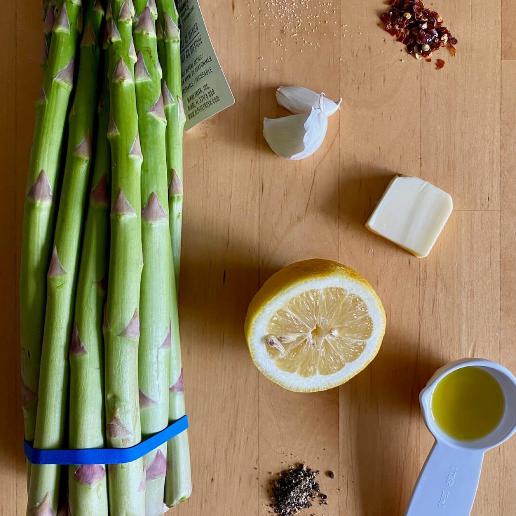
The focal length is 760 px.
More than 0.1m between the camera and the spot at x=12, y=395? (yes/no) Yes.
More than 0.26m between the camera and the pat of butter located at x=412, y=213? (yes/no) Yes.
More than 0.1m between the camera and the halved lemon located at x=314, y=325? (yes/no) Yes.
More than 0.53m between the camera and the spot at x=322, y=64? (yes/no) No.
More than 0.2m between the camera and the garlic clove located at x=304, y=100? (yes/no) Yes.
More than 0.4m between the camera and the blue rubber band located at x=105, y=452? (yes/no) No.
